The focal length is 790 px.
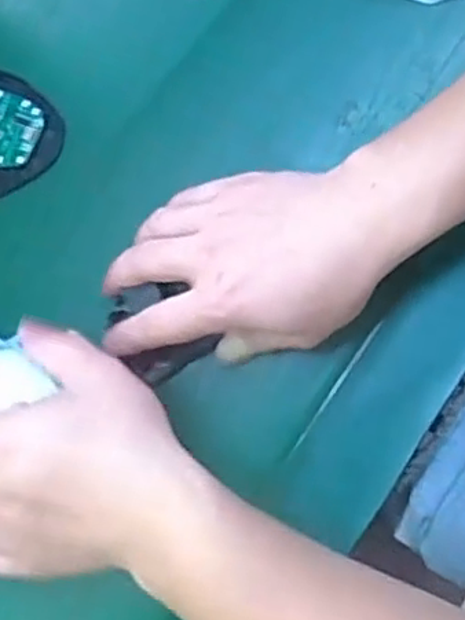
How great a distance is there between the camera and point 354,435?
1.501 ft

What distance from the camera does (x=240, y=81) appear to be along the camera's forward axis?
477 millimetres

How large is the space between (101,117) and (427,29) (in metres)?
0.208

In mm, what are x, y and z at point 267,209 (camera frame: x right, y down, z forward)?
(18, -50, 387)

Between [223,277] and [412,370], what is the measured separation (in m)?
0.143

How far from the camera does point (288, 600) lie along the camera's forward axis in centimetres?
36.3

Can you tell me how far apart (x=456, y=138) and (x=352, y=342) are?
15.1 cm

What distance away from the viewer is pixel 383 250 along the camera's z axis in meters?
0.375

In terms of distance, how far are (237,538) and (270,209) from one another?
0.489 ft

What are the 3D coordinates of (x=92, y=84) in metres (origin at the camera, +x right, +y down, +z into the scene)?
(-0.087, -0.141, 0.489)

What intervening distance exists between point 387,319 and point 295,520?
0.119 metres

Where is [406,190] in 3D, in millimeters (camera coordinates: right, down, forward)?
(83, -57, 363)

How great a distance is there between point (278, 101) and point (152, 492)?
23.3 cm

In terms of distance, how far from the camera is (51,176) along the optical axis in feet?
1.598

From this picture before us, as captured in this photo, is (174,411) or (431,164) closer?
(431,164)

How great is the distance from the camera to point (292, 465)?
1.493 feet

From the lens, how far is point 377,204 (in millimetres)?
366

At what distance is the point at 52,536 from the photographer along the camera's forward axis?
39.2cm

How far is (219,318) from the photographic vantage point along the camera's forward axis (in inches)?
15.34

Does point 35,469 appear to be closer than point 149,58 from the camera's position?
Yes
